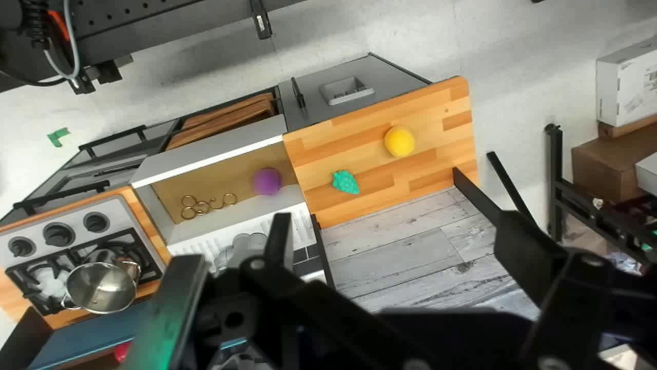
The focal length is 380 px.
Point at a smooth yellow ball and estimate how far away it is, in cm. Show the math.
Location: (400, 142)
Endpoints: (392, 127), (406, 155)
Size in the image = sqrt((406 - 392)^2 + (155 - 127)^2) = 31 px
True size ≈ 6.6 cm
Distance = focal length * true size / size in the image = 380 * 6.6 / 31 = 80.9 cm
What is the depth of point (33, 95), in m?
1.162
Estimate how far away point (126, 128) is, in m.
1.255
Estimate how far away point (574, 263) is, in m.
0.117
